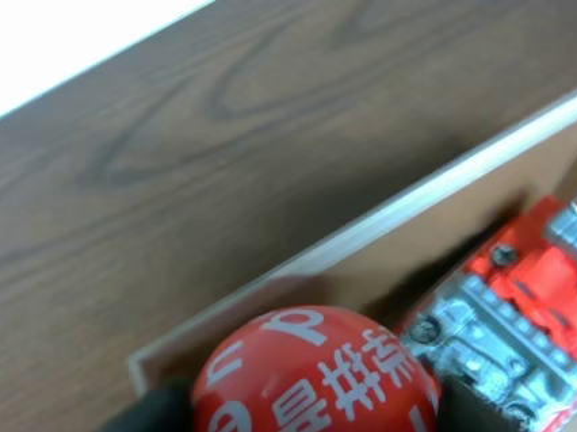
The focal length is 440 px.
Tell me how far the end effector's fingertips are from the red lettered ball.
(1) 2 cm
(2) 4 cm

(1)

